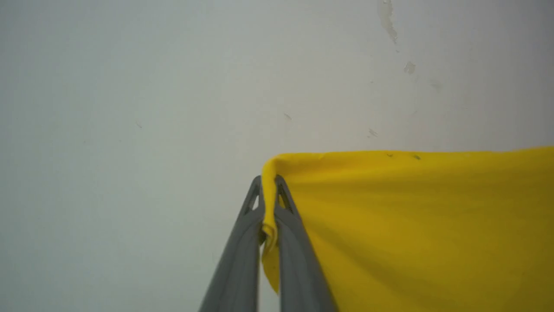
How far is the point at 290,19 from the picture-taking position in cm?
31.1

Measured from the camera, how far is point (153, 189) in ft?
1.043

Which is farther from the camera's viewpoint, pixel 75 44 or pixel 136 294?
pixel 136 294

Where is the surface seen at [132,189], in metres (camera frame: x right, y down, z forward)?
(-0.216, 0.036, 0.317)

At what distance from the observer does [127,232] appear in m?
0.327

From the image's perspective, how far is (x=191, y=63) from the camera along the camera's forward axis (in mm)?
295

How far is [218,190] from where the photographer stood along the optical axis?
324 mm

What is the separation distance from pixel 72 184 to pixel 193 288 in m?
0.250

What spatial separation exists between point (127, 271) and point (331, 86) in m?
0.445

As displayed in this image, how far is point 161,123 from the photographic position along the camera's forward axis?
304 mm

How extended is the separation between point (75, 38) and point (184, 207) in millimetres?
298

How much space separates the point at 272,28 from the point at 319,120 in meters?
0.149

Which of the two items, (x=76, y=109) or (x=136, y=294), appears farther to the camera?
(x=136, y=294)

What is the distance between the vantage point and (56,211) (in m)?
0.317

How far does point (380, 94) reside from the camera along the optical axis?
1.188ft

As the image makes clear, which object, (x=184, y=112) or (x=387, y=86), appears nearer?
(x=184, y=112)

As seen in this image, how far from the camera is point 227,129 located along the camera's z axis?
0.310 metres

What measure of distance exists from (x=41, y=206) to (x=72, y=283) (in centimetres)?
14.0

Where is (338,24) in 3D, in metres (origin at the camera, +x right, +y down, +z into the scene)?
(0.098, -0.221, 0.324)

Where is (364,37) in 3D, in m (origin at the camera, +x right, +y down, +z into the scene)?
(0.143, -0.208, 0.334)

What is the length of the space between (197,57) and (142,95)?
0.095 m
